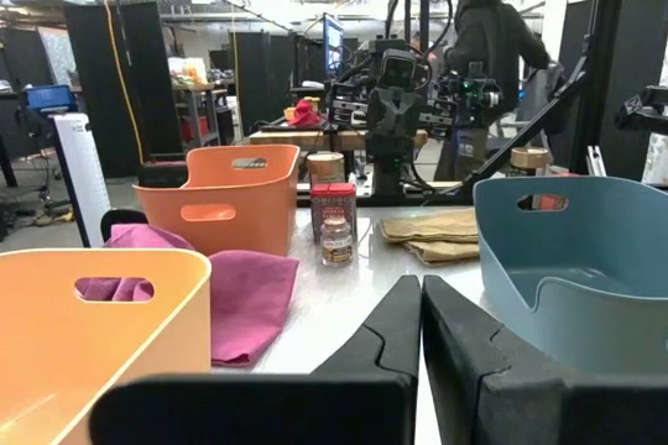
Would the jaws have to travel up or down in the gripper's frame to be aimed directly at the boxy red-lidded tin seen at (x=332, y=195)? Down.
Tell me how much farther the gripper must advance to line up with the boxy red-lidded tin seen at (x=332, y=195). 0.395m.
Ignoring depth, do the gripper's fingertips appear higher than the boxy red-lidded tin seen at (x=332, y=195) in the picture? No.
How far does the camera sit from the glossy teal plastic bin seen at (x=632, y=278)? 0.435m.
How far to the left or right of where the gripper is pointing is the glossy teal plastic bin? 0.258m to the right.
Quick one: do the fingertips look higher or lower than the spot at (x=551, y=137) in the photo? Lower.
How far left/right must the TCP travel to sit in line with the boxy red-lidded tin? 0.080m to the left.
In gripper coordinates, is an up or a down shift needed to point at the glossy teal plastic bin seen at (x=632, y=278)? Down.
